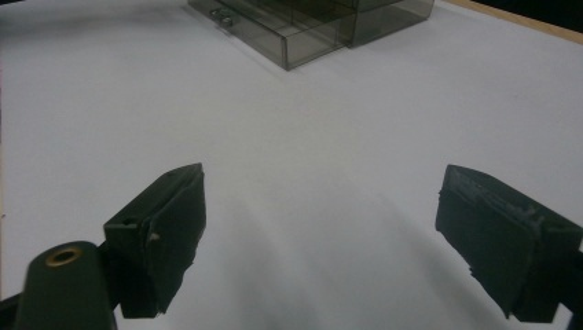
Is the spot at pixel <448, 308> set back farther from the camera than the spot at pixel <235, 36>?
no
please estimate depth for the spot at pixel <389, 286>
about 0.14 meters
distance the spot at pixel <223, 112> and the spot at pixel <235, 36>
about 0.13 meters
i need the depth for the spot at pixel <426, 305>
about 0.13 meters
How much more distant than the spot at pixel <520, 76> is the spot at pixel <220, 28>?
about 0.07 meters
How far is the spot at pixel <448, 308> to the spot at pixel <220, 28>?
about 0.34 meters
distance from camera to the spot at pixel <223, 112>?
about 0.23 meters
